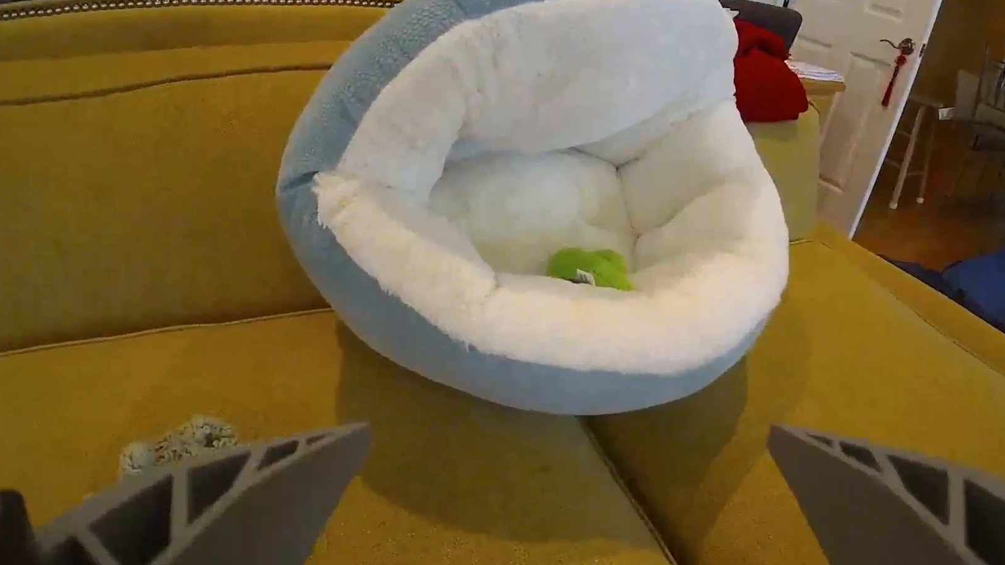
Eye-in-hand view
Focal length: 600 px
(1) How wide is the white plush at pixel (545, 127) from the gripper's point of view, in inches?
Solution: About 9.6 inches.
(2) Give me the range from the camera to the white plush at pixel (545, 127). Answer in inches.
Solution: About 19.0 inches.
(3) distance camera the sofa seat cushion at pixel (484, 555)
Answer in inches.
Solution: About 15.4 inches.
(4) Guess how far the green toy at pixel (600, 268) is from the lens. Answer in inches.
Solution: About 20.2 inches.
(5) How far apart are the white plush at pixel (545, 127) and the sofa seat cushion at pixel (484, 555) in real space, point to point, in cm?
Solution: About 32.0 centimeters.
